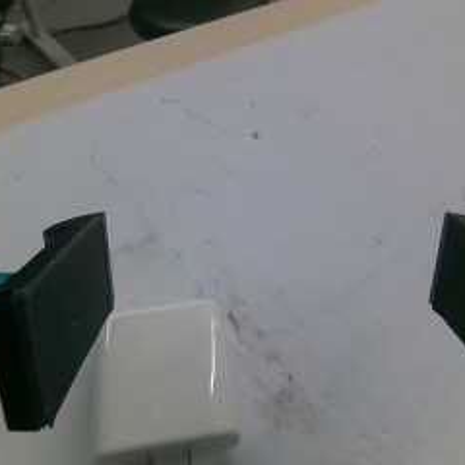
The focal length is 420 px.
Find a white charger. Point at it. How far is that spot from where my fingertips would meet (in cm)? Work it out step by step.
Where the fingertips would meet: at (270, 260), depth ≈ 11.4 cm
White charger: at (163, 413), depth ≈ 13.3 cm
Ahead = object depth - fingertip depth = 13.3 - 11.4 = 1.9 cm
Right of the fingertips ≈ -3.2 cm
Down from the fingertips ≈ 5.0 cm
Distance = √(ahead² + right² + down²) = √(1.9² + (-3.2)² + 5.0²) = 6.2 cm
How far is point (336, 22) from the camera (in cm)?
36.1
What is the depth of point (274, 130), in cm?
26.7
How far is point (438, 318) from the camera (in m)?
0.188
